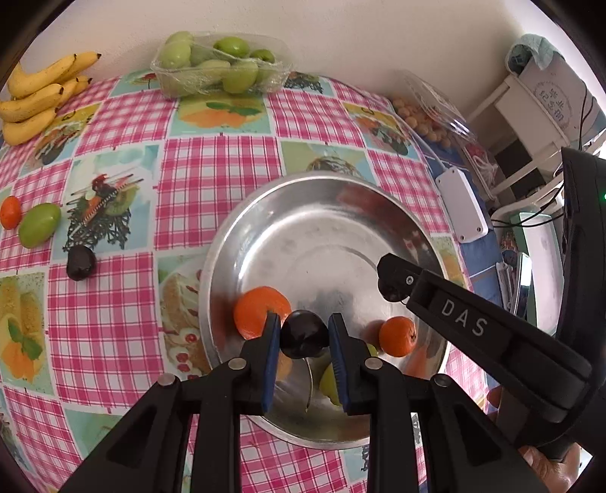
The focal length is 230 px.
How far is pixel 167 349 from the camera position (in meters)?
0.144

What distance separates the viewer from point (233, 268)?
168 millimetres

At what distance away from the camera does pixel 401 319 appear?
18.7cm

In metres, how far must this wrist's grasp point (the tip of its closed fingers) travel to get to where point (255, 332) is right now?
0.035

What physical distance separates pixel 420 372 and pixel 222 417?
20.4 cm

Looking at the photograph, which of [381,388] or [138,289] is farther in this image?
[138,289]

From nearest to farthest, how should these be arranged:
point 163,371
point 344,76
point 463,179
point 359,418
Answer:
point 163,371 → point 359,418 → point 463,179 → point 344,76

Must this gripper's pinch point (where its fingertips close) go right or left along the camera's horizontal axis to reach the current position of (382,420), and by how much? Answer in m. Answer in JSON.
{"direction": "right", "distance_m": 0.023}

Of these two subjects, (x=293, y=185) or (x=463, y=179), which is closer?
(x=293, y=185)

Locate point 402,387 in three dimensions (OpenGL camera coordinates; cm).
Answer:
(3.4, -4.2, -6.4)

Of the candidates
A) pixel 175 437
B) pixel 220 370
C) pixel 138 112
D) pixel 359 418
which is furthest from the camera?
pixel 138 112

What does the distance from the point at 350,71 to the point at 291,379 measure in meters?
0.488

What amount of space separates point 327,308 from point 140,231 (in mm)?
175

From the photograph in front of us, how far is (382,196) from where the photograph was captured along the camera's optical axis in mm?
218

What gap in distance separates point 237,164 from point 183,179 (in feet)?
0.182

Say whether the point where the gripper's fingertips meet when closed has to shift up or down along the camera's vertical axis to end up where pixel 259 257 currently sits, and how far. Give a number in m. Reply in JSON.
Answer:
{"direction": "up", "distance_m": 0.038}

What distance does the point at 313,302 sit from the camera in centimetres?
19.5

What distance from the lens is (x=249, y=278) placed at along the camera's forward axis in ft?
0.594

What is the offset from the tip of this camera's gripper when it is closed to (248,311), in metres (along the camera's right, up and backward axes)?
(-0.035, 0.002, -0.015)

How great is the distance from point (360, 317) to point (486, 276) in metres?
0.285

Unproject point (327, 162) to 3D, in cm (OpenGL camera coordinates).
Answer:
(3.0, 11.3, -25.0)

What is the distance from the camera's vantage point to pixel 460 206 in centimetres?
29.1

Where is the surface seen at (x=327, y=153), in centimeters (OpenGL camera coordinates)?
(3.0, 12.7, -25.4)

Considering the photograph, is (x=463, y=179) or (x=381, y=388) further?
(x=463, y=179)

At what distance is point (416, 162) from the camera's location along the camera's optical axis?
1.044ft

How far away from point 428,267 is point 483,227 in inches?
5.53

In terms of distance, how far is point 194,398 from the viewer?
66mm
